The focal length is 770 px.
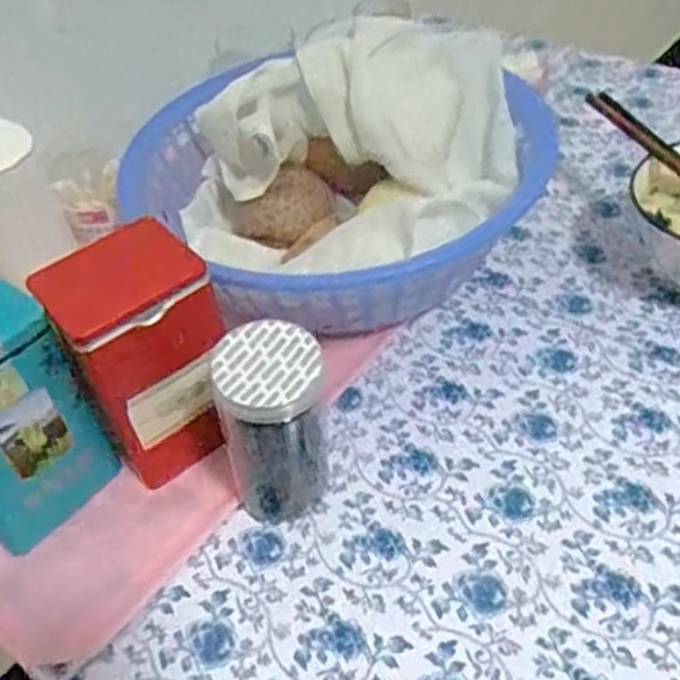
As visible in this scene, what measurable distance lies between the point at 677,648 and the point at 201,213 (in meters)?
0.451

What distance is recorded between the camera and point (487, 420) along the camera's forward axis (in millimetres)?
505

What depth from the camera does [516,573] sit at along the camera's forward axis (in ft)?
1.398

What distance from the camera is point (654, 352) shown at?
20.97 inches

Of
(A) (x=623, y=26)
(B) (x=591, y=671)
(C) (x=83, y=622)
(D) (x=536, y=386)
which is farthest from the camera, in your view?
(A) (x=623, y=26)

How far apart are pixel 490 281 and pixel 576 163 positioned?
7.13 inches

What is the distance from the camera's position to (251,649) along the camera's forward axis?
16.13 inches

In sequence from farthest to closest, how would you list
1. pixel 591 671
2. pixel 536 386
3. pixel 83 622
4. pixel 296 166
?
1. pixel 296 166
2. pixel 536 386
3. pixel 83 622
4. pixel 591 671

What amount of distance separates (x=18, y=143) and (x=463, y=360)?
0.355 meters

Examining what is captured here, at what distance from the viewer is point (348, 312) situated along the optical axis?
1.686 ft

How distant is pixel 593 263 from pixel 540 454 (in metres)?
0.196

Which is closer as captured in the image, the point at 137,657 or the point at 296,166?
the point at 137,657

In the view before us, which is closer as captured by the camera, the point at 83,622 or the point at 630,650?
the point at 630,650

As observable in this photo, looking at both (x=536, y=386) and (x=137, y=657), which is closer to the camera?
(x=137, y=657)

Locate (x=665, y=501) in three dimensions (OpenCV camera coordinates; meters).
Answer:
(0.192, 0.095, 0.450)

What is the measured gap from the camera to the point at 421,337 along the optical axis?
0.563 m

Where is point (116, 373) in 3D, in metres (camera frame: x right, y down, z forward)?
(-0.132, 0.020, 0.451)

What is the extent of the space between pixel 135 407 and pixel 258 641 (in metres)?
0.146

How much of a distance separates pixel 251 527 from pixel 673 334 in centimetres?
32.3

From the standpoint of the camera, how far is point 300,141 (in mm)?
625

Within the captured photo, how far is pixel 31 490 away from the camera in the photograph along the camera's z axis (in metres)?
0.441

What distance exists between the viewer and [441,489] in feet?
1.542

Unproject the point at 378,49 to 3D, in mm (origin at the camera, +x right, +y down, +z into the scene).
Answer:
(30, -226, 599)
